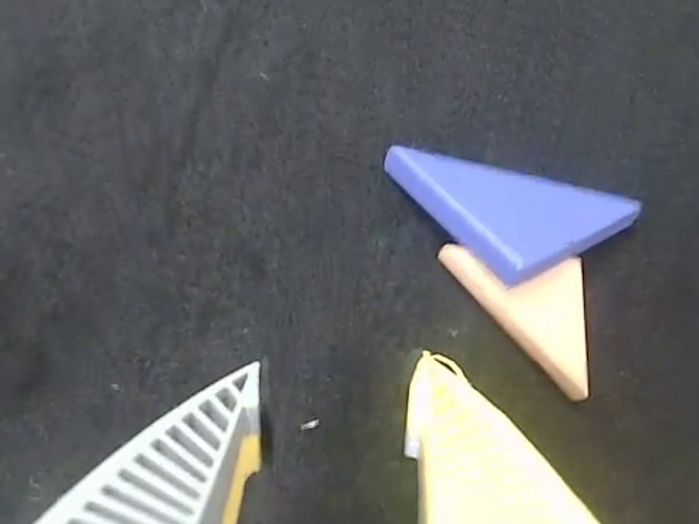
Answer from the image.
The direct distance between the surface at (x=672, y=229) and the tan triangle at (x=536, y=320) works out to 5cm.
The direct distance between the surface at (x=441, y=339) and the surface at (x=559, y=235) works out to 4cm.
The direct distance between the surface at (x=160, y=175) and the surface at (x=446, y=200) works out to 7cm.
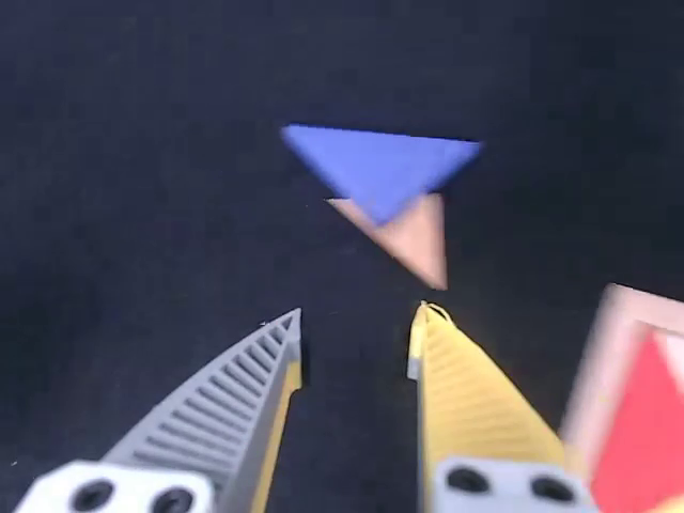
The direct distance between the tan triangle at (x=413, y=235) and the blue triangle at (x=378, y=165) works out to 3cm.
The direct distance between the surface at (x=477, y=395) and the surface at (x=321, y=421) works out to 10cm.
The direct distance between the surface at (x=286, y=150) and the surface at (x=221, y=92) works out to 3cm.
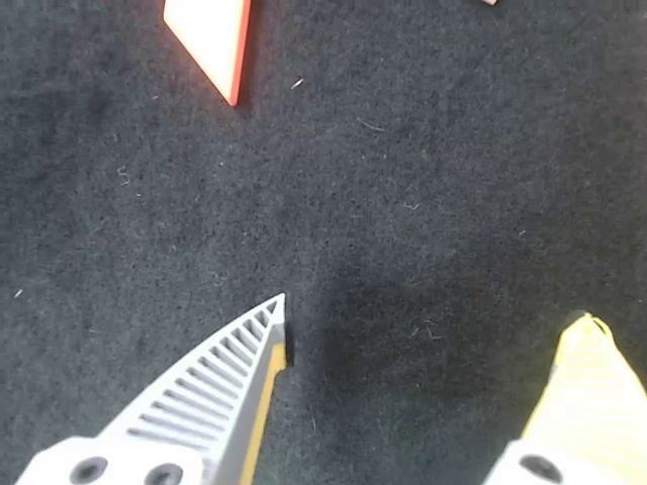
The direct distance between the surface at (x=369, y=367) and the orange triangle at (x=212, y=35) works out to 12cm.
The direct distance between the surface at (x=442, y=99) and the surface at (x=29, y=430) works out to 17cm.
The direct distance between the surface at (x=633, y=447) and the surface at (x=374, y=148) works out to 10cm.
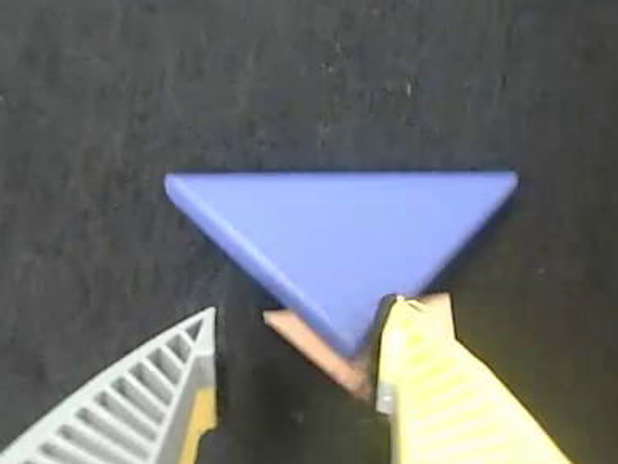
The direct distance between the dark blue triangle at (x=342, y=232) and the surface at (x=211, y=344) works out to 3cm.
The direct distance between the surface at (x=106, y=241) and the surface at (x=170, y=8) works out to 5cm.
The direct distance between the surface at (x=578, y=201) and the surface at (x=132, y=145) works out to 9cm.
